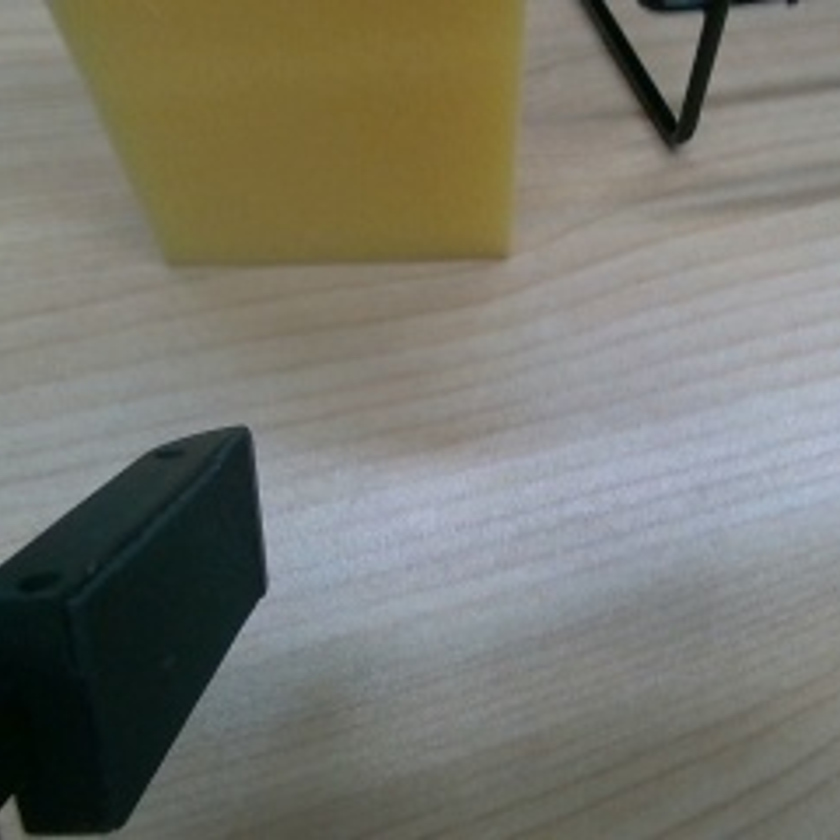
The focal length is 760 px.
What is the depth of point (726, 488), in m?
0.134
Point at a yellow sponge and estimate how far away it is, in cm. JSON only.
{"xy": [306, 120], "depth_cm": 12.4}
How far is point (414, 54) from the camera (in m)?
0.116
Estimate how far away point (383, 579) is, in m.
0.122
